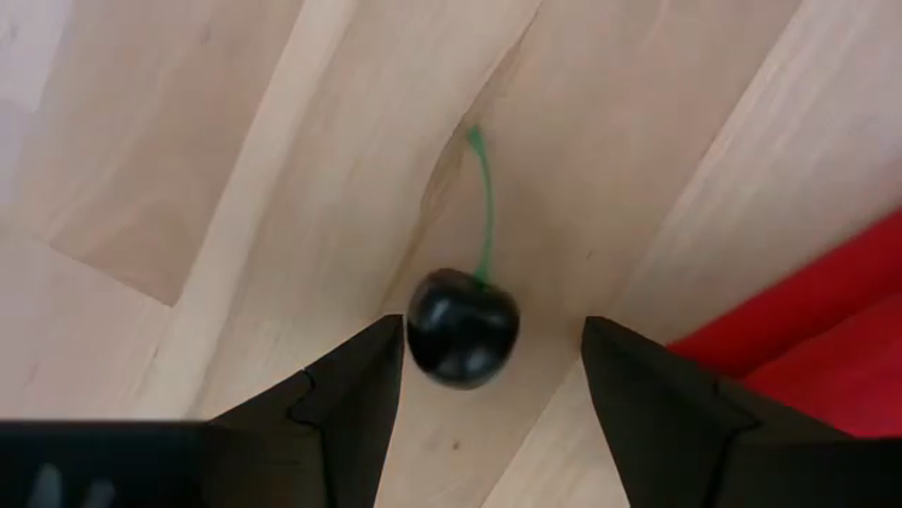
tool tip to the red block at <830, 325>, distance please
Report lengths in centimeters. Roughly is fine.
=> 7 centimeters
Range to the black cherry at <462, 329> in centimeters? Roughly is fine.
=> 10 centimeters
